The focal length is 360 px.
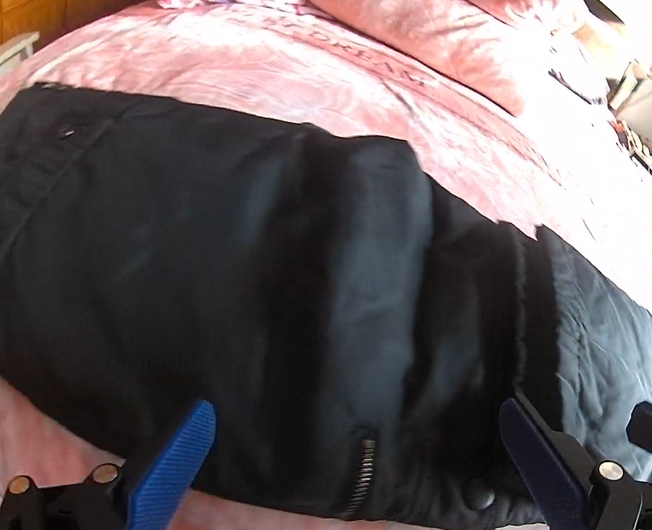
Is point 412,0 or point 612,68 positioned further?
point 612,68

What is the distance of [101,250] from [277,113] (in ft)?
0.736

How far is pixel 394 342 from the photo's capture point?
0.172m

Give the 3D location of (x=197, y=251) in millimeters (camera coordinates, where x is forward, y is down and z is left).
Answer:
(168, -7, 64)

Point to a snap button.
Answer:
(479,497)

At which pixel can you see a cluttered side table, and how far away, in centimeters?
(650, 165), 128.5 centimeters

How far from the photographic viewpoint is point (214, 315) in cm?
15.5

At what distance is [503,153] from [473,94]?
21.5cm

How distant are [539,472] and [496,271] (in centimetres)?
16.8

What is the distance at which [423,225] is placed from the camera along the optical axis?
0.236m

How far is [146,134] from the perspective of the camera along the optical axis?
0.191 m

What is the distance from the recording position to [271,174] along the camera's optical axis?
8.11 inches

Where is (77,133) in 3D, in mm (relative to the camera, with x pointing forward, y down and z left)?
(175, -86, 159)

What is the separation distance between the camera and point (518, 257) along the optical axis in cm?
21.2

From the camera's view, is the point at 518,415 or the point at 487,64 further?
the point at 487,64

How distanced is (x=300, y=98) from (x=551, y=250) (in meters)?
0.284

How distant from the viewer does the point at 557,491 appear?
57mm

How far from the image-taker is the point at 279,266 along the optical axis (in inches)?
6.93

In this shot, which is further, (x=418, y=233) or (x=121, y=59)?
(x=121, y=59)

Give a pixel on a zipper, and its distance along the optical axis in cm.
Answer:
(365, 474), 13.4 cm
